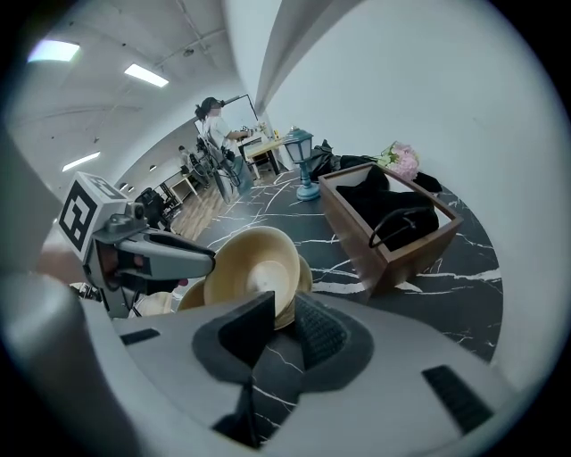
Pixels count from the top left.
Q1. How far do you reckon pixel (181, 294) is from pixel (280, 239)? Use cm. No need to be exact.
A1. 30 centimeters.

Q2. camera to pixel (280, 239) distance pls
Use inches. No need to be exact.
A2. 6 inches.

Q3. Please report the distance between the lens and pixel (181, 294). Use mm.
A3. 255 millimeters.

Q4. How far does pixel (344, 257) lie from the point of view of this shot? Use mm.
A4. 214 millimeters.

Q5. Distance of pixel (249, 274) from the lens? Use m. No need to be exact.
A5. 0.17 meters.

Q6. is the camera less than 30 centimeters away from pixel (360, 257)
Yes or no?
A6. Yes.

